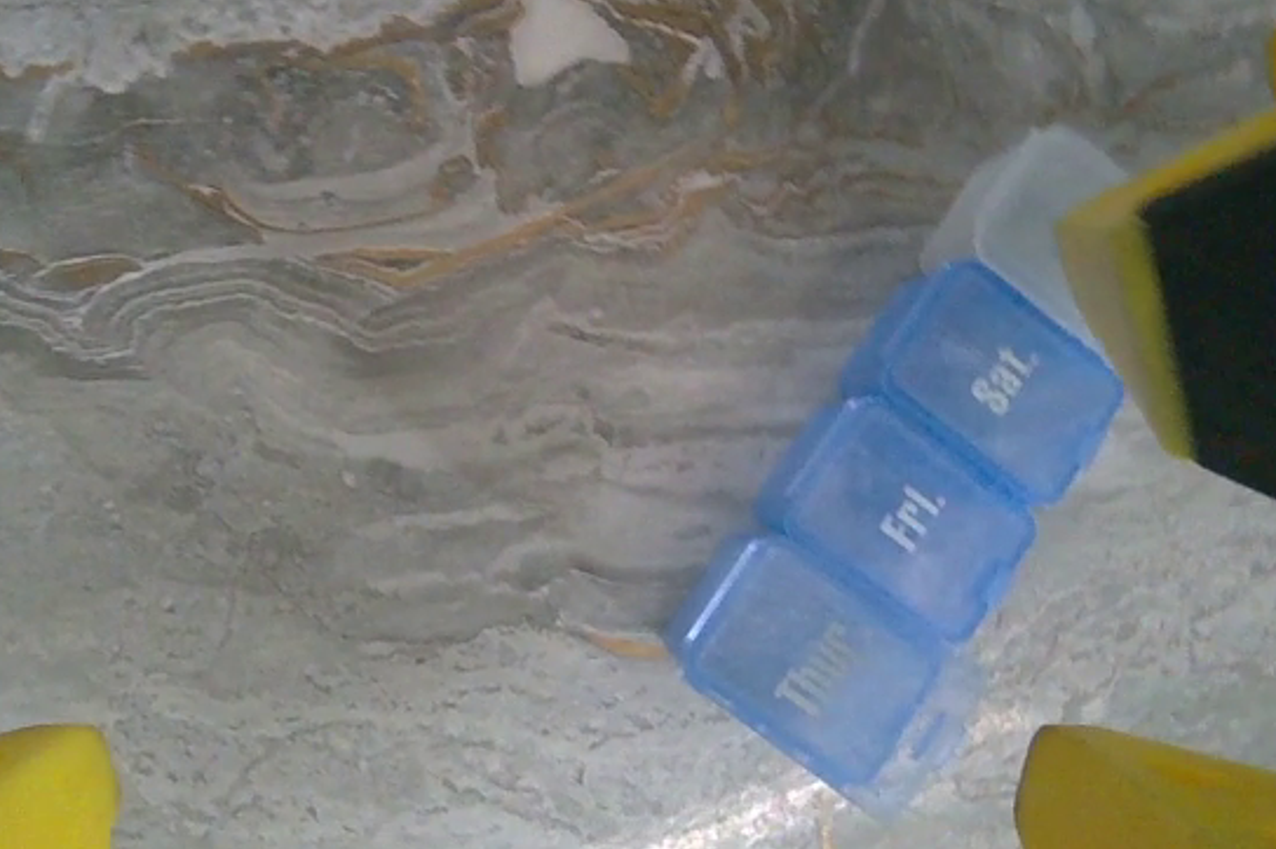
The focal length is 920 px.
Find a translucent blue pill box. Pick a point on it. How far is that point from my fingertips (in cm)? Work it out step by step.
Where the fingertips would meet: at (566, 779), depth ≈ 9.3 cm
Translucent blue pill box: at (862, 695), depth ≈ 14.9 cm
Ahead = object depth - fingertip depth = 14.9 - 9.3 = 5.6 cm
Right of the fingertips ≈ 4.9 cm
Down from the fingertips ≈ 0.8 cm
Straight-line distance = √(ahead² + right² + down²) = √(5.6² + 4.9² + 0.8²) = 7.5 cm
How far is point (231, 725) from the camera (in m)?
0.160
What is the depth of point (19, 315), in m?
0.157
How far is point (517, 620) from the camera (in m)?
0.166
